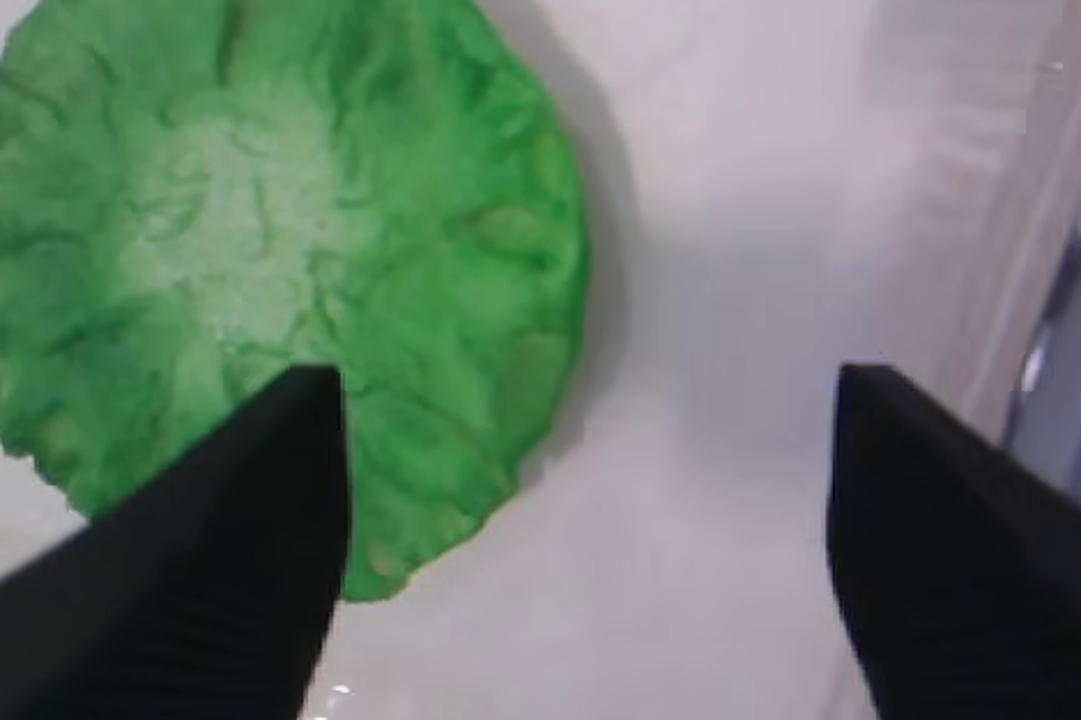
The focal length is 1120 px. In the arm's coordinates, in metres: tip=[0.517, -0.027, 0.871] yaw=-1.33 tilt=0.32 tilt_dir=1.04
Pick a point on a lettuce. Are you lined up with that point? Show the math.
Lettuce: at (277, 235)
Spot straight below the gripper: (691, 275)
Gap right in the image: about -0.069 m
Gap up in the image: about 0.009 m
Image right, in the arm's axes = (cos(yaw), sin(yaw)) = (cos(-1.33), sin(-1.33)) = (0.238, -0.971)
Image up, in the arm's axes = (-sin(yaw), cos(yaw)) = (0.971, 0.238)
Move = gap right * image right + gap up * image up = -0.069 * (0.238, -0.971) + 0.009 * (0.971, 0.238) = (-0.008, 0.069) m
Target = tip + move = (0.517, -0.027) + (-0.008, 0.069) = (0.509, 0.042) m
Length of the move = sqrt((-0.008)^2 + 0.069^2) = 0.069 m
Lined up (within 0.02 m)? 0.069 >= 0.02, so no
